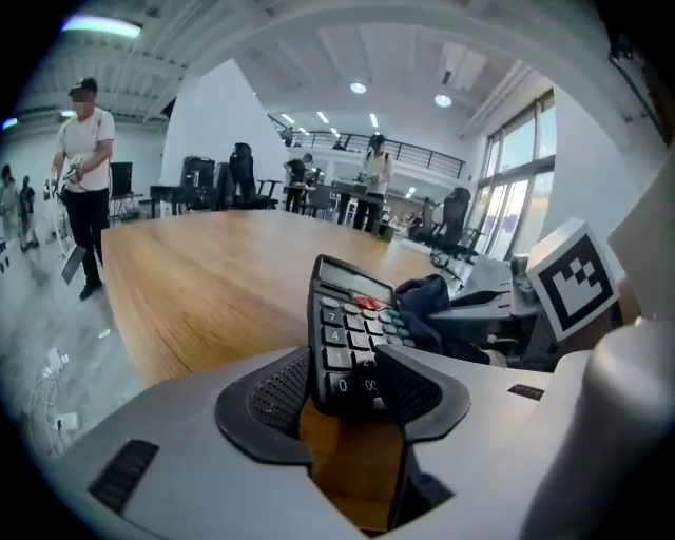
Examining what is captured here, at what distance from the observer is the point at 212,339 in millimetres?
113

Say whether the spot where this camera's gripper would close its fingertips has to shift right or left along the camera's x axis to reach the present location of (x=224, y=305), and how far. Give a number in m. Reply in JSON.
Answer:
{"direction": "left", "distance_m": 0.142}

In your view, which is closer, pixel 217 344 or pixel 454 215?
pixel 217 344

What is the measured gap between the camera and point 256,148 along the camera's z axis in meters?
3.187

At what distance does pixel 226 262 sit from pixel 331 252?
0.846 feet

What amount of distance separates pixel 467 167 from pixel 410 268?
21.323 ft

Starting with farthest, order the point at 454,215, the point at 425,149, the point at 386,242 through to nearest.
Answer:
the point at 425,149 > the point at 454,215 > the point at 386,242

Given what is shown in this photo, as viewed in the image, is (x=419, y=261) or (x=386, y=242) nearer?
(x=419, y=261)

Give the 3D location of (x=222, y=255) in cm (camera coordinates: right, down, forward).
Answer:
(-22.8, -2.4, 26.2)

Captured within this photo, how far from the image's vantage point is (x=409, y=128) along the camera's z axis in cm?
421.8

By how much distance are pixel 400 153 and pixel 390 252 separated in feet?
19.713

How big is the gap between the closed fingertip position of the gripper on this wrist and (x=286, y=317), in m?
0.090

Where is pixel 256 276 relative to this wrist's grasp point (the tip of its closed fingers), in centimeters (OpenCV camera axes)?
(-13.9, -4.0, 12.0)

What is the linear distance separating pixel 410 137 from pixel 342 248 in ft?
21.033

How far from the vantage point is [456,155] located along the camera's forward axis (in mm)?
4151

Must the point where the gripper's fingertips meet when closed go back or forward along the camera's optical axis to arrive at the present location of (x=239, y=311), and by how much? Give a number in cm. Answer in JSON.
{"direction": "forward", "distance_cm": 4.5}

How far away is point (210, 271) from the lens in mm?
206

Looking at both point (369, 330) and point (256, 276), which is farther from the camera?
point (256, 276)

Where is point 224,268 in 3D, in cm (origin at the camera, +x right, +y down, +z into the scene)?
(-19.1, 0.0, 22.5)

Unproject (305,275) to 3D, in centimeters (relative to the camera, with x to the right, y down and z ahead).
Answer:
(-6.2, 1.3, 27.1)

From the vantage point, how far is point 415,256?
0.650 meters

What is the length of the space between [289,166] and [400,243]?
11.674 feet

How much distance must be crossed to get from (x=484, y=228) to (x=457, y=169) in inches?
101.92

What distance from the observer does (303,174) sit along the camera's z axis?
3277mm

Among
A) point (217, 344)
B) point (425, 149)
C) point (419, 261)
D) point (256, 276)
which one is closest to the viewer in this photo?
point (217, 344)

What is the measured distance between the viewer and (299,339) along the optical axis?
0.477 feet

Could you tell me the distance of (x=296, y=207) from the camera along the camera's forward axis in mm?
3366
